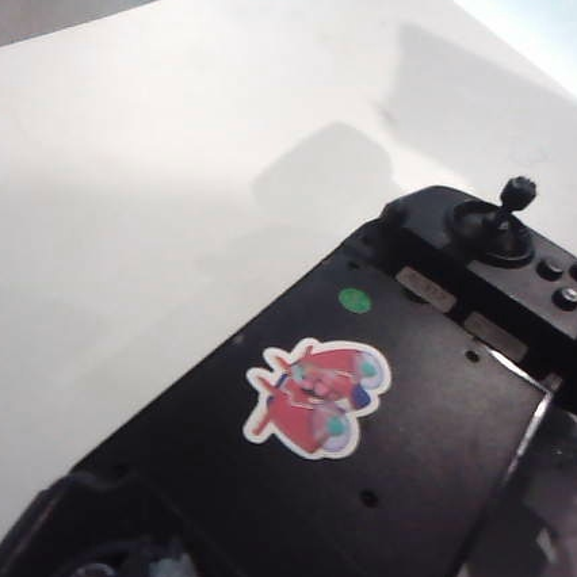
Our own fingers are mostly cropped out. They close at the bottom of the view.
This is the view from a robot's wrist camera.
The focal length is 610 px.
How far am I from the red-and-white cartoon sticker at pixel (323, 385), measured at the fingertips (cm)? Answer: 9 cm
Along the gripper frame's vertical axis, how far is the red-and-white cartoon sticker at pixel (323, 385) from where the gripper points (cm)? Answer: 2 cm down
